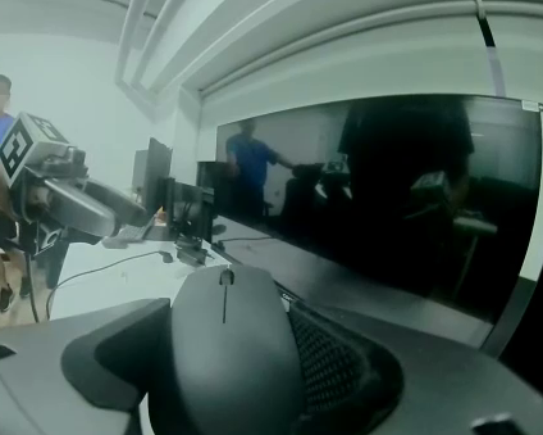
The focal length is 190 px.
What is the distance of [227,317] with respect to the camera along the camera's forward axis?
0.080 meters

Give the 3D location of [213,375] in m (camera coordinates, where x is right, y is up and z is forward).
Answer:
(-0.018, -0.057, 0.057)

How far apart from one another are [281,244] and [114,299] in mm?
435

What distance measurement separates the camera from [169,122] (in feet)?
4.675

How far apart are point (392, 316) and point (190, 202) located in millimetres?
970

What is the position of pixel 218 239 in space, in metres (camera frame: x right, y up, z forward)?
(-0.152, -0.065, 0.542)

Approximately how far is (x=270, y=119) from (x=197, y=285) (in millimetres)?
362

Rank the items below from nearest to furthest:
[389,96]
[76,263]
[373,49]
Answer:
[389,96], [76,263], [373,49]

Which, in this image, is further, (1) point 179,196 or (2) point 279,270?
(1) point 179,196

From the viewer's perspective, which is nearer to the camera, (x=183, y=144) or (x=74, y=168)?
(x=74, y=168)

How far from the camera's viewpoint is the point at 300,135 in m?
0.330

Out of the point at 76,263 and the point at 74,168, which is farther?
the point at 76,263

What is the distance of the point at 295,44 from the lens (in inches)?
29.46

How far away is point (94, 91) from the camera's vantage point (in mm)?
1263

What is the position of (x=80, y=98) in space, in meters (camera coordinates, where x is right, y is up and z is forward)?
(-1.929, 1.258, 1.170)

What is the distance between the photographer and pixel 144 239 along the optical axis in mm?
753

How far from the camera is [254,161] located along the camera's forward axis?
41.4 centimetres

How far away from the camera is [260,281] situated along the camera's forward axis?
4.24 inches

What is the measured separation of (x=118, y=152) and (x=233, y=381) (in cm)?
238.3

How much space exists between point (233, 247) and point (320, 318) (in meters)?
0.435

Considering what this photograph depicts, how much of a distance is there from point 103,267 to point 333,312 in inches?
27.25

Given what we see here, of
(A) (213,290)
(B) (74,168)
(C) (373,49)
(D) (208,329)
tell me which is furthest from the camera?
(C) (373,49)

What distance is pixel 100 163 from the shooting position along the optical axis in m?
1.493
